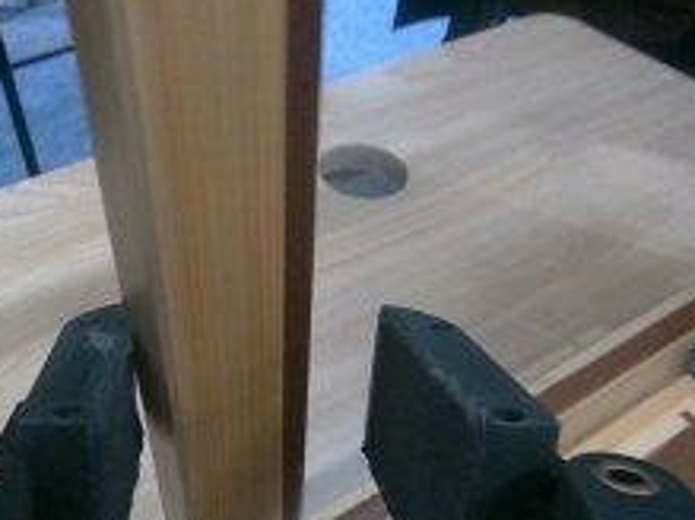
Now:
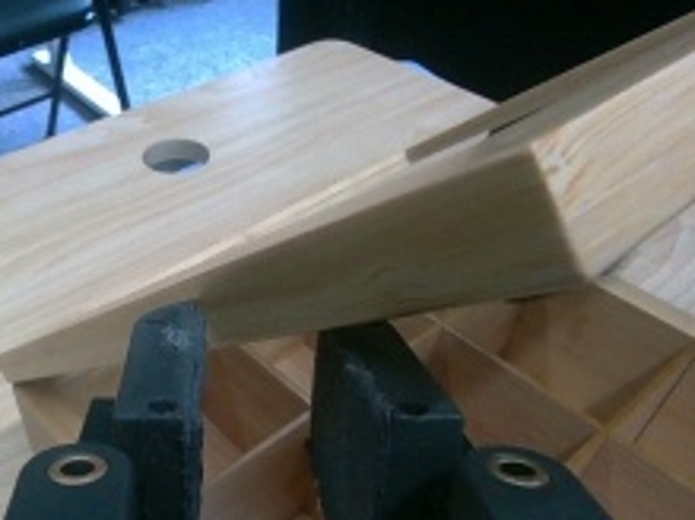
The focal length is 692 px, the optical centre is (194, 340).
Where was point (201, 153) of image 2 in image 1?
[395, 170]
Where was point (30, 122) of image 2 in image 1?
hidden
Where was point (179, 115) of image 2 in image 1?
[360, 108]
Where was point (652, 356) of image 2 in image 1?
out of view
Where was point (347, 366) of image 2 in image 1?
on the gripper
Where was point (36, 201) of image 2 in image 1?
hidden
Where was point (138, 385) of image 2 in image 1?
on the gripper
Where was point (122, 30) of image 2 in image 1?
out of view
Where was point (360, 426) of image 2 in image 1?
on the gripper
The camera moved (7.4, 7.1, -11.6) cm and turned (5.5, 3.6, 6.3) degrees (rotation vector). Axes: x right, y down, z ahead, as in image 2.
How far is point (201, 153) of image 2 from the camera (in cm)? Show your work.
Match in image 1: (395, 170)
Lens distortion: small
Without the rotation = (395, 170) rotated by (-5.5, -3.6, -6.3) degrees = (330, 223)
Shift in x = 330 − 201 = 129 px
Pixels from centre = 330 − 194 = 136 px
Depth = (focal length × move right − pixels from centre × move ahead) ÷ shift = (692 × 7.4 − 136 × (-11.6)) ÷ 129 = (5120.8 − (-1577.6)) ÷ 129 = 6698.4 ÷ 129 = 51.9 cm
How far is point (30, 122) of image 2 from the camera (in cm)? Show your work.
Match in image 1: hidden, so can't triangulate
Depth ≈ 178.4 cm
